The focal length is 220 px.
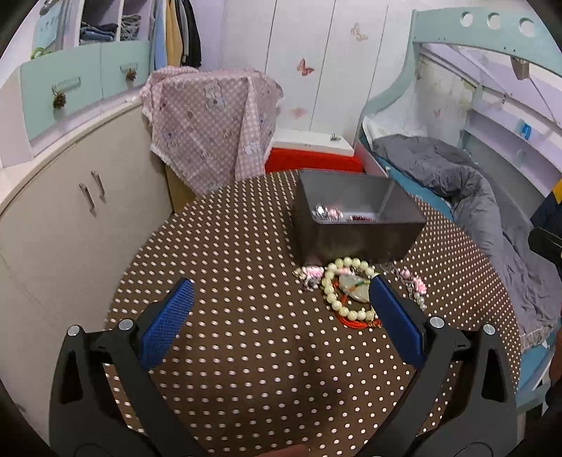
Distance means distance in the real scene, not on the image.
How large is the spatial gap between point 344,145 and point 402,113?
0.64 m

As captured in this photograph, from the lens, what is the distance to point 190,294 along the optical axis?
10.2 cm

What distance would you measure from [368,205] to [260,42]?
145.7 cm

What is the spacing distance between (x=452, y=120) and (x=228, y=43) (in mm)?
1990

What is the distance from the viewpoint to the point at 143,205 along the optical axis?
2.743 feet

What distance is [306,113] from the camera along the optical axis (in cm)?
148.6

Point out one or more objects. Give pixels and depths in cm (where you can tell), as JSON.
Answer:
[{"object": "gray box", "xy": [354, 224], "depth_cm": 19.1}, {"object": "pearl bracelet", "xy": [346, 288]}, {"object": "brown polka-dot table", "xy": [245, 351], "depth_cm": 15.2}]

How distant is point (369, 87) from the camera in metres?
1.33

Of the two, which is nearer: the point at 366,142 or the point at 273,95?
the point at 273,95

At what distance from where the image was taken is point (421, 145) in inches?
48.16

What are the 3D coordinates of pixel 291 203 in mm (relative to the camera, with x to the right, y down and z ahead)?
(13, -20, 311)

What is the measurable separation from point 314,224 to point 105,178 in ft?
2.38

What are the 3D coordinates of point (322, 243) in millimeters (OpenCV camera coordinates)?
(39, 25, 202)

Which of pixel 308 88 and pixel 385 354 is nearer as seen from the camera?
pixel 385 354

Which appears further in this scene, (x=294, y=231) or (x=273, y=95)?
(x=273, y=95)

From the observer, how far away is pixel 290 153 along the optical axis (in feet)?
4.37

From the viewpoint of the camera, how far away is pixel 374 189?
0.28 m

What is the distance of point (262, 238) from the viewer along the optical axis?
255 mm
